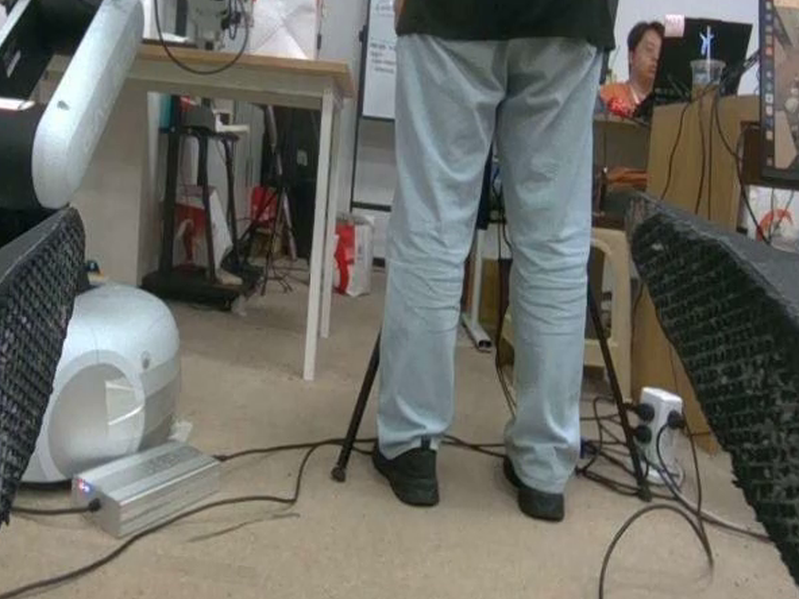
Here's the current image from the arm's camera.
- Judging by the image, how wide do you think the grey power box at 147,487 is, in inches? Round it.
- 5 inches
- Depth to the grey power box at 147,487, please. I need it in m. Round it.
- 1.04 metres
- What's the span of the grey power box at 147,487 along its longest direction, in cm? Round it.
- 22 centimetres
